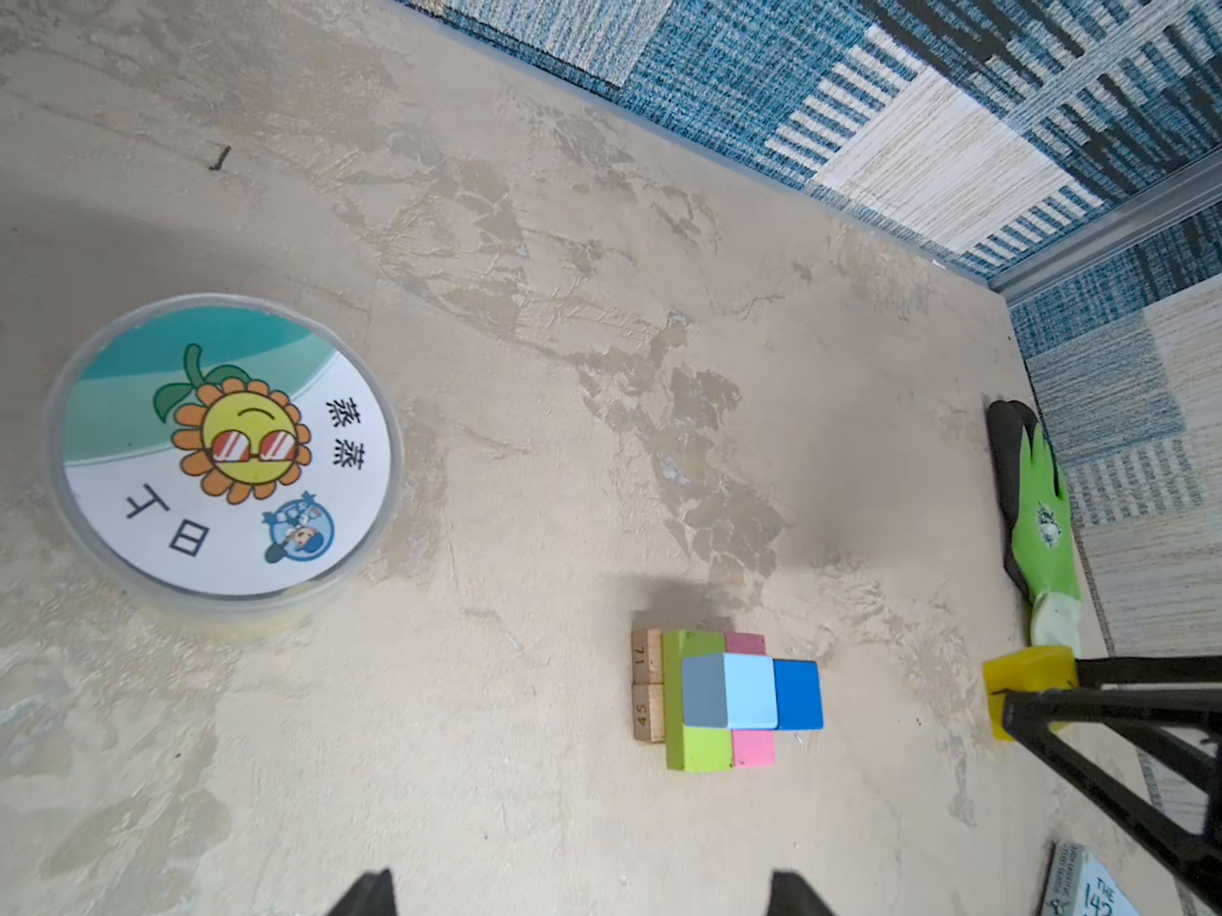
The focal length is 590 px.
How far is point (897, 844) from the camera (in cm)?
37.0
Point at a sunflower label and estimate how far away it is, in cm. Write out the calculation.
Pixel: (230, 491)
Endpoints: (227, 297), (227, 596)
Apparent size = 596 - 297 = 299 px
Real size: about 7.8 cm
Depth = focal length * real size / apparent size = 590 * 7.8 / 299 = 15.4 cm
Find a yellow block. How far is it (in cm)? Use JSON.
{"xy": [1036, 668], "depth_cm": 25.3}
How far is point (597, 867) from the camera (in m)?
0.268
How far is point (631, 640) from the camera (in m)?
0.307
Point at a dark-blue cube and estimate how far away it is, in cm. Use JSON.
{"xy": [795, 675], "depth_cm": 27.7}
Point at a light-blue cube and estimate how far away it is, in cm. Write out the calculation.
Pixel: (724, 682)
Endpoints: (682, 691), (775, 691)
Apparent size = 775 - 682 = 93 px
Real size: about 4.1 cm
Depth = focal length * real size / apparent size = 590 * 4.1 / 93 = 26.0 cm
